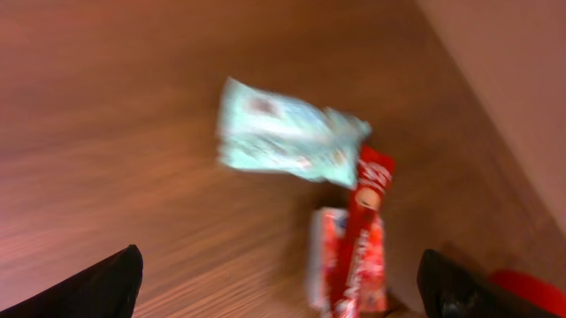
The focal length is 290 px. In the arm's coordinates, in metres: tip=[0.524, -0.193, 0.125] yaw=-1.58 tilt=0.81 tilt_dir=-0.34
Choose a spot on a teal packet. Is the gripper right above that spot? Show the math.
Teal packet: at (281, 136)
Where the gripper would land: (222, 258)
Offset right in the picture ~ 0.033 m
Offset up in the picture ~ 0.088 m
Picture right, in the arm's axes = (cos(yaw), sin(yaw)) = (cos(-1.58), sin(-1.58)) = (-0.009, -1.000)
Picture up, in the arm's axes = (-sin(yaw), cos(yaw)) = (1.000, -0.009)
Move = offset right * picture right + offset up * picture up = 0.033 * (-0.009, -1.000) + 0.088 * (1.000, -0.009) = (0.088, -0.034) m
Target = tip + move = (0.524, -0.193) + (0.088, -0.034) = (0.612, -0.227) m
Distance to move = sqrt(0.088**2 + (-0.034)**2) = 0.094 m
Lined up (within 0.02 m)? 0.094 >= 0.02, so no
